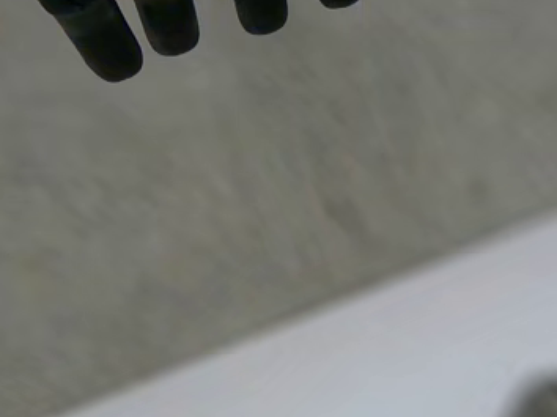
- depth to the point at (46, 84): 63.6 centimeters
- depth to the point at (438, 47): 72.0 centimeters
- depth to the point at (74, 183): 65.6 centimeters
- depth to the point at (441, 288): 69.2 centimeters
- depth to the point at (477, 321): 60.7 centimeters
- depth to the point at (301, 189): 71.0 centimeters
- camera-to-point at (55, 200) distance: 65.4 centimeters
